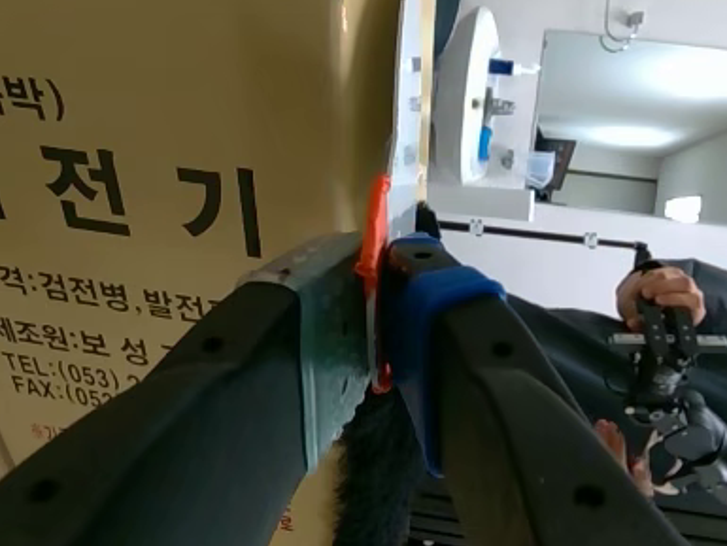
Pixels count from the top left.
How much more distant from the viewpoint is the spot at x=680, y=254 than the spot at x=497, y=426? [centimeters] Round it. Don't use digits. -> Two hundred forty-six centimetres.
Need depth of the spot at x=639, y=72 from the camera. [centimeters] Round it. Don't use digits. -> Two hundred fifty-nine centimetres.
What distance separates the spot at x=669, y=34 from the spot at x=176, y=335? [centimeters] Round it. Don't use digits. -> Two hundred seventy-two centimetres.
